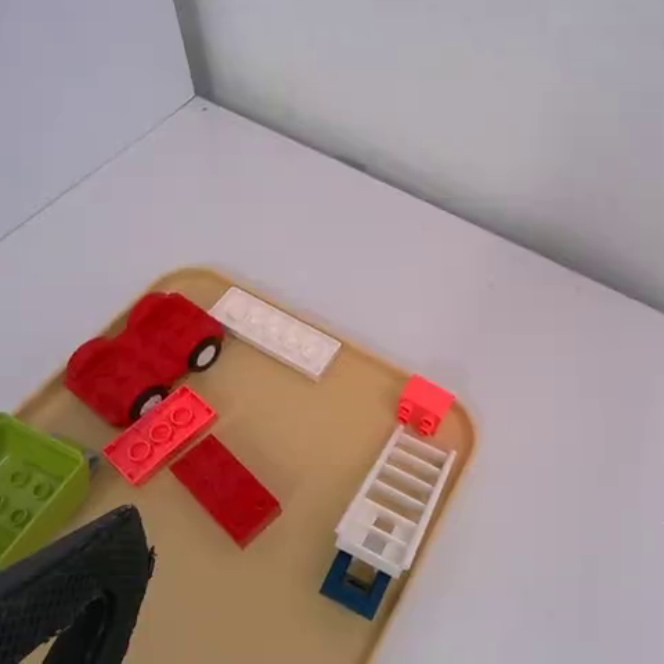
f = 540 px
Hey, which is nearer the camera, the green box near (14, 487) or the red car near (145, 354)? the green box
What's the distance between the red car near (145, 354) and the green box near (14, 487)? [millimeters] 103 millimeters
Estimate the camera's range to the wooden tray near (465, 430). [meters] 0.378 meters
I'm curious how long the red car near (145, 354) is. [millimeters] 94 millimeters
